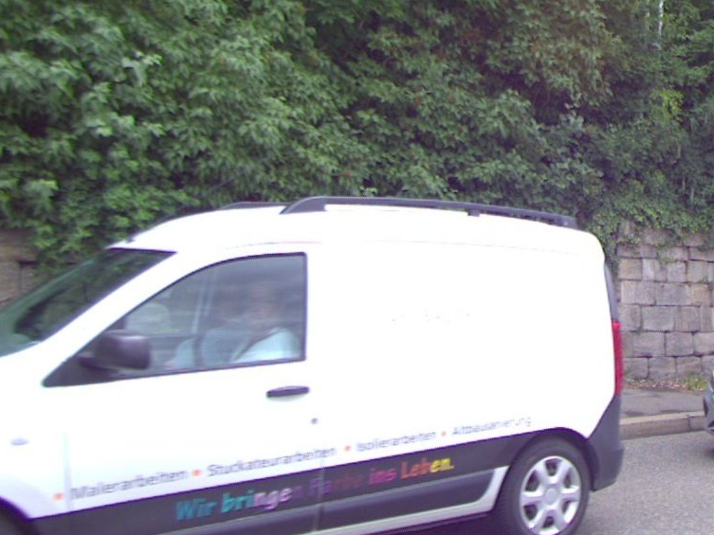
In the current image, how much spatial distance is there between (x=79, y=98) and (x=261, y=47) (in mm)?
1695

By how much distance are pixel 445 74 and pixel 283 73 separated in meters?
2.07

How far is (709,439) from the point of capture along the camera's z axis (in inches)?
303

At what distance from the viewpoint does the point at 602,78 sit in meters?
11.1

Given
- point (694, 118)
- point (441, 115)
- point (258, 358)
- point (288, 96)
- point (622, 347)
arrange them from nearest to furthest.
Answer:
point (258, 358) < point (622, 347) < point (288, 96) < point (441, 115) < point (694, 118)

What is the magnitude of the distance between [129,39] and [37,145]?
1.31 m

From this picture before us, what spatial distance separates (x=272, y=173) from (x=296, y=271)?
356cm

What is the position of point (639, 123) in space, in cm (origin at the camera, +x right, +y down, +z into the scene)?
(338, -169, 1090)

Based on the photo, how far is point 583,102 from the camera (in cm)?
1049

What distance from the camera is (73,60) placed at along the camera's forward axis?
7.72 metres

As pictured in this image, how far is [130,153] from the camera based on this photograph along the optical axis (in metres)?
7.86

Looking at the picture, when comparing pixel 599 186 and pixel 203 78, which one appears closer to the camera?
pixel 203 78

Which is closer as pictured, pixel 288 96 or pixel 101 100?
pixel 101 100

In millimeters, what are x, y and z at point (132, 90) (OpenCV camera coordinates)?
(-1680, -1317, 7810)

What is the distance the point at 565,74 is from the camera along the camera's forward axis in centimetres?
1011

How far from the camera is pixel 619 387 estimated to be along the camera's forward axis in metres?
5.19

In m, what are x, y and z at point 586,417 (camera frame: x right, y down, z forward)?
(1.27, 0.80, 5.04)

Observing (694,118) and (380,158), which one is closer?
(380,158)

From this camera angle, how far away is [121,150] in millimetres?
7834

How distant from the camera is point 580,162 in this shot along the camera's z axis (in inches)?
392

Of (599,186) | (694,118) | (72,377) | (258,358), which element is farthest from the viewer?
(694,118)

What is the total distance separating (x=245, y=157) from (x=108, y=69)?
4.00ft

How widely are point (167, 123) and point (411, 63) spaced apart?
2726 mm
